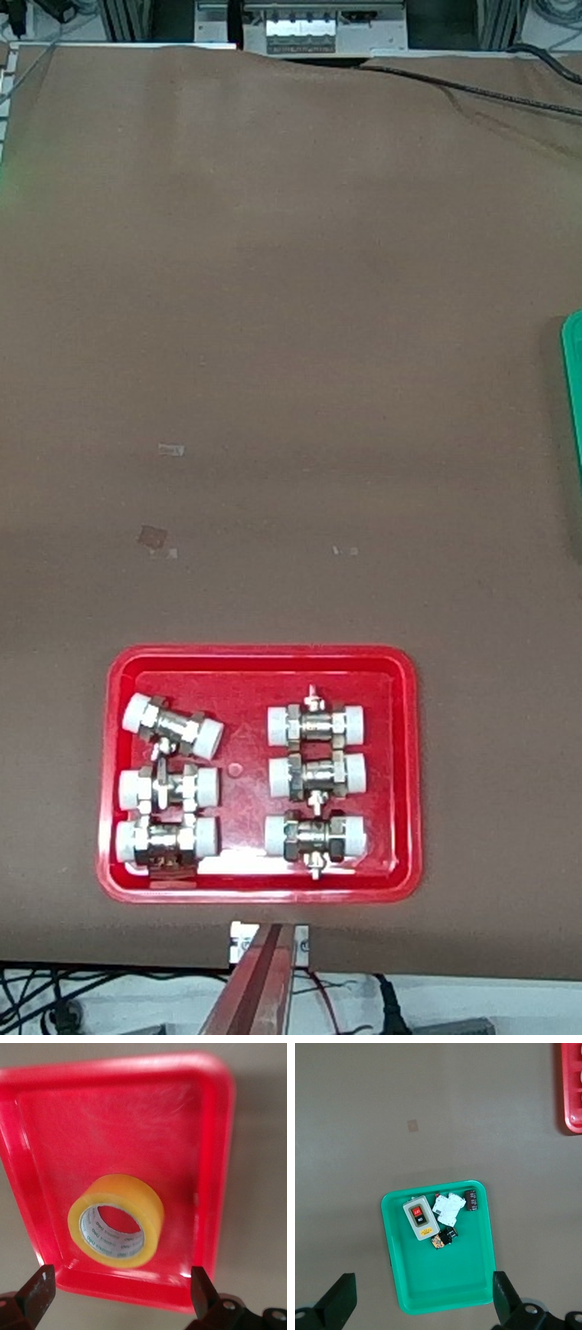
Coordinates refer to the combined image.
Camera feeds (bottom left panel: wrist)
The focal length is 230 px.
Q1. Can you estimate how far the surface at (227, 1069) is from the tray near (199, 1115)? In mm, please.
A1. 48 mm

Q2. I'm trying to tell which is farther from the camera, the surface at (115, 1226) or the surface at (227, 1069).
A2. the surface at (115, 1226)

Q3. What is the distance between the surface at (134, 1184) and the surface at (103, 1254), measured point to point? In mm, please.
A3. 101 mm

Q4. So how much further back is the surface at (103, 1254) than the tray near (199, 1115), then? In mm, please.
A4. 62 mm

Q5. If I drew a straight line from the surface at (44, 1302) to the surface at (115, 1226), how long would it be? In mm, please.
A5. 204 mm

